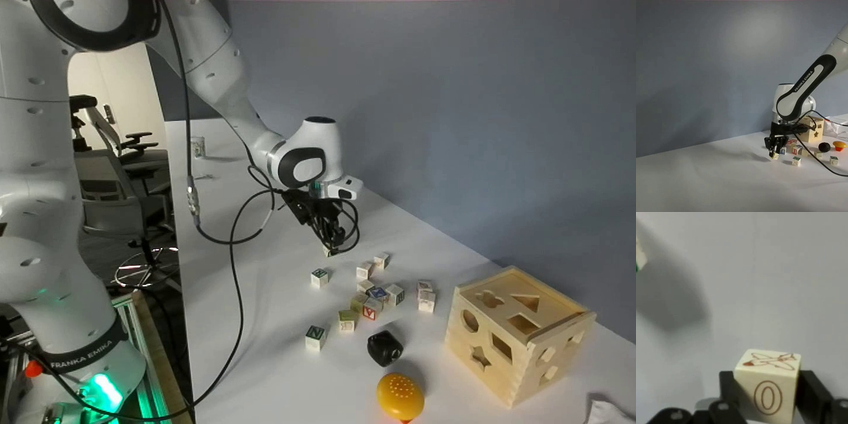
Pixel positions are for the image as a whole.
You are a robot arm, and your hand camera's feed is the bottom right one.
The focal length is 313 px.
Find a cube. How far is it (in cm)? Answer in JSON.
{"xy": [770, 402], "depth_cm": 16.2}
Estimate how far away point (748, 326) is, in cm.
19.5
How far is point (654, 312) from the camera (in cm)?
18.7
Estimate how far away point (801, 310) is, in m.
0.193
